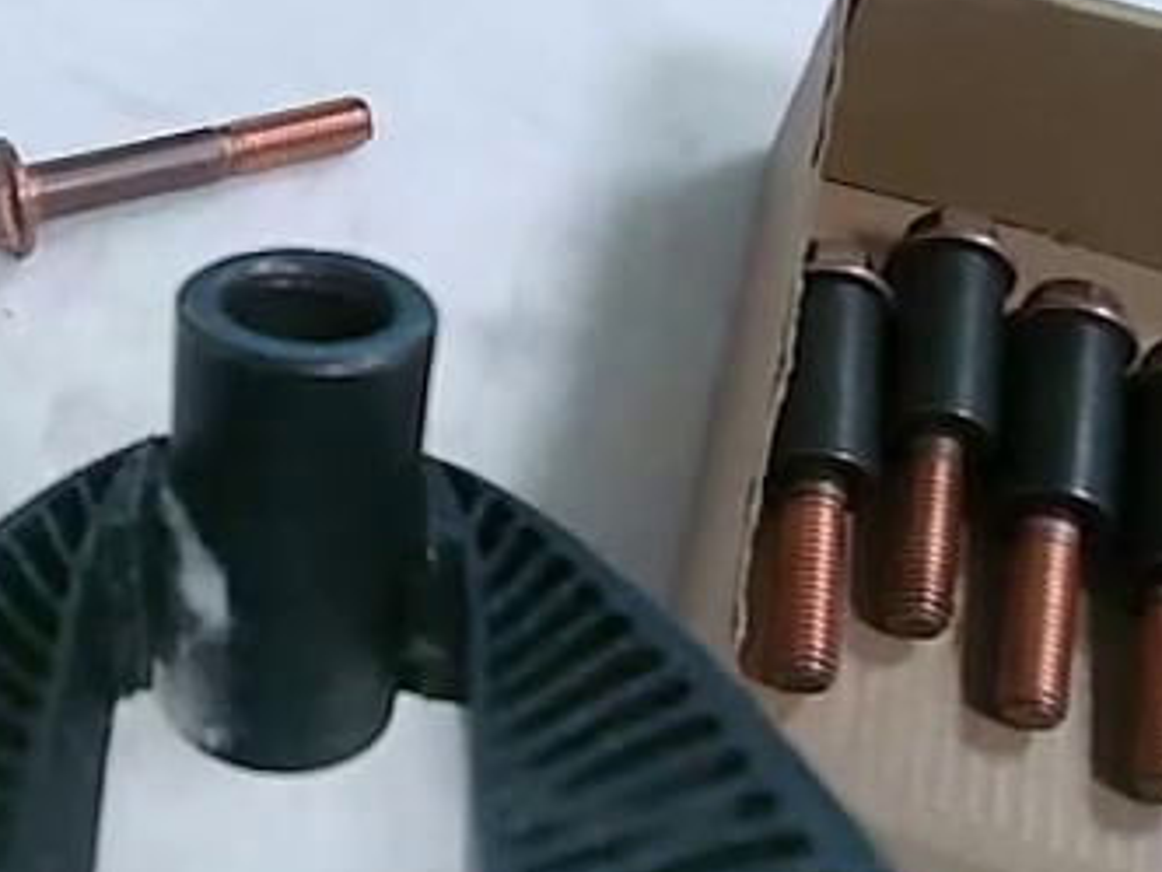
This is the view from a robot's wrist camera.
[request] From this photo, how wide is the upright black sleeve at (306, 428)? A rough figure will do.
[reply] Approximately 2 cm.
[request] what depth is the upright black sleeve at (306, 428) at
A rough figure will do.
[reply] Maybe 12 cm.
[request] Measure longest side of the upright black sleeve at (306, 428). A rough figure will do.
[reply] Probably 4 cm.
